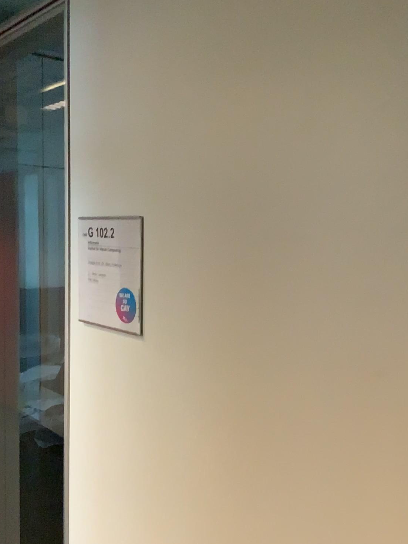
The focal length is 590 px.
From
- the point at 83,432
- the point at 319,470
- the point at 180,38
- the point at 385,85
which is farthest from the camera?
the point at 83,432

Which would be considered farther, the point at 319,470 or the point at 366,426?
the point at 319,470

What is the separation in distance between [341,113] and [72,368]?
0.78m

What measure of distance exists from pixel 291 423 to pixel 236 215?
30cm

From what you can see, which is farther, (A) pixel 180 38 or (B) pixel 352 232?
(A) pixel 180 38

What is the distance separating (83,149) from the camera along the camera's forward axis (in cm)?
116

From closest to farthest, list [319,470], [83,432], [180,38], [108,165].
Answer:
[319,470]
[180,38]
[108,165]
[83,432]

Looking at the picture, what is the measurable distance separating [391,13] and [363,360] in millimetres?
393

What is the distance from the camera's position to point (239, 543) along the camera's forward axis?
2.87 feet

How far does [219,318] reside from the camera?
0.89 m

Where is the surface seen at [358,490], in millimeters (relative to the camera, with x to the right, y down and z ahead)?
(184, 261, 715)

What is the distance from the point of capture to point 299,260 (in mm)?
770

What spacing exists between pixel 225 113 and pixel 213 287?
0.26m

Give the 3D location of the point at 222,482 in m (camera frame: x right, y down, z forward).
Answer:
(0.03, 0.32, 0.90)

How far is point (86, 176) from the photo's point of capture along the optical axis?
1.16 metres

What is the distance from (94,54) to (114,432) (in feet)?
2.39

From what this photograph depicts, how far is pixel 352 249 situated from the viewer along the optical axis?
0.71m

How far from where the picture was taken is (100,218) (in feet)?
3.69

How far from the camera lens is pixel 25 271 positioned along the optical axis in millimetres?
1662

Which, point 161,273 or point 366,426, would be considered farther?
point 161,273

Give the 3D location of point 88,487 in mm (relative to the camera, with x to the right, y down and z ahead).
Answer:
(-235, 441, 1201)

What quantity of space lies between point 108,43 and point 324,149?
0.56 m

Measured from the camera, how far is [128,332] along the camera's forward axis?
1073 millimetres
